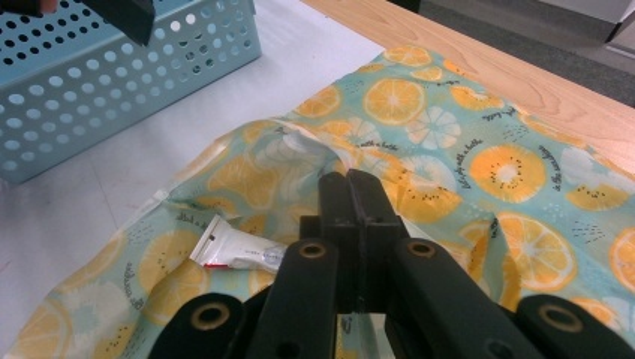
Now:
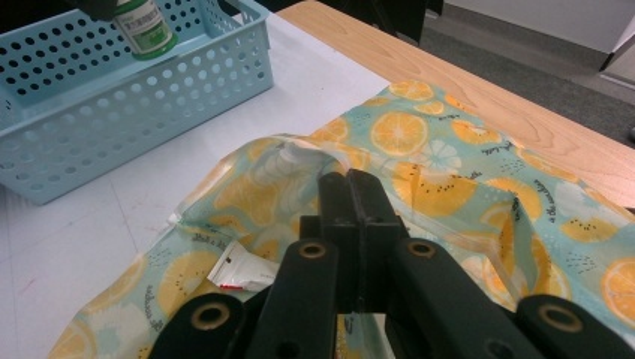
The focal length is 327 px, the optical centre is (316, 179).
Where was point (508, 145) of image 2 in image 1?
[511, 111]
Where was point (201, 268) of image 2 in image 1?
[184, 248]
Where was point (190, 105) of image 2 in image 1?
[172, 76]
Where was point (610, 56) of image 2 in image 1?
[617, 26]
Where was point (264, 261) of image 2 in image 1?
[250, 236]
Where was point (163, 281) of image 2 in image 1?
[141, 259]
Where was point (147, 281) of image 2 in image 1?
[126, 259]
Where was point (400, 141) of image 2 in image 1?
[395, 108]
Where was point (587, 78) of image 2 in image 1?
[593, 50]
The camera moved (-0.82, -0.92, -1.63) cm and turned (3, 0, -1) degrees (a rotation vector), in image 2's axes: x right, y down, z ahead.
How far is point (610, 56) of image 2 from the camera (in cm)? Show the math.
Match in image 1: (617, 26)
Lens distortion: small
Corrected for the turn = (617, 26) rotated by (-3, 0, 1) degrees = (613, 51)
Parallax in y = 51 - 56 = -5 px, too small to triangulate
Depth: about 123.1 cm
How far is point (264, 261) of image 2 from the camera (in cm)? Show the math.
Match in image 1: (250, 236)
Lens distortion: small
Corrected for the turn = (250, 236) rotated by (-3, 0, 1) degrees = (248, 253)
Parallax in x = 248 - 264 = -16 px
Pixels from centre = 248 - 316 = -68 px
Depth = (focal length * move right - pixels from centre * move ahead) / parallax = (327 * (-0.82) - (-68) * (-1.63)) / (-16) = (-268.14 - 110.84) / (-16) = -378.98 / (-16) = 23.7 cm
